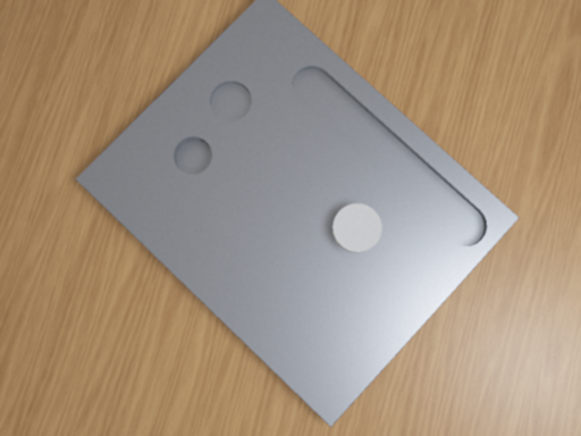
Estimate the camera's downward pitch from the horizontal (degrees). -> around 83 deg
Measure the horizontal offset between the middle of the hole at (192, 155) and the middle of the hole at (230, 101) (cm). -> around 3.7 centimetres
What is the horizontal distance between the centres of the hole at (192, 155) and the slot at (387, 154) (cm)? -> around 10.8 centimetres
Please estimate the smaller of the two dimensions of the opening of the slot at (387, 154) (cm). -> around 2.3 centimetres
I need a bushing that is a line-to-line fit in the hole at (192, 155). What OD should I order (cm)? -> around 2.1 centimetres
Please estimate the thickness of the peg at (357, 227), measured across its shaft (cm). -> around 2.6 centimetres
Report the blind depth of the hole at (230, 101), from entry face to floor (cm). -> around 0.4 centimetres
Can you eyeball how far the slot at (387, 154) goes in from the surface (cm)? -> around 0.5 centimetres
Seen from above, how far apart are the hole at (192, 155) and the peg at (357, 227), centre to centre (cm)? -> around 9.9 centimetres
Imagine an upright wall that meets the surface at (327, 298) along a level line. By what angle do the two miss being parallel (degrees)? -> around 90 deg
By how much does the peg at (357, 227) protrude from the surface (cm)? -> around 0.7 centimetres
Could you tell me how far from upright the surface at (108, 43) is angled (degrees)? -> around 90 deg
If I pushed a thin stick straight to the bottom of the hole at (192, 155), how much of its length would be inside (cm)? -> around 0.8 centimetres
